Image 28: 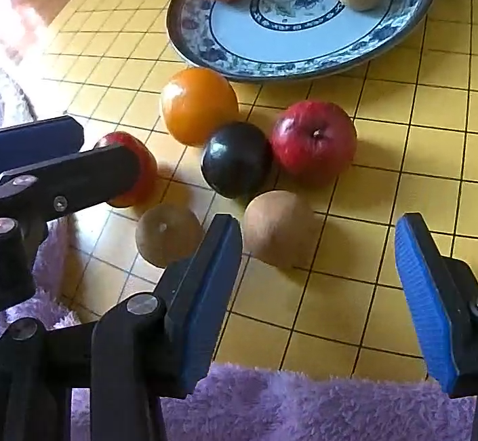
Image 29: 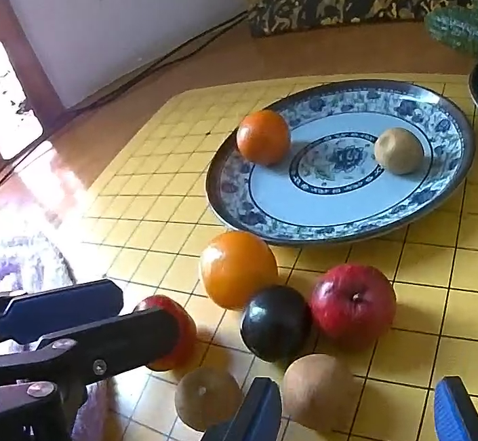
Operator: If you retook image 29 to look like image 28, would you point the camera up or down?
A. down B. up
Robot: A
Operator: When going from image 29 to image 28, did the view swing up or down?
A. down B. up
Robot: A
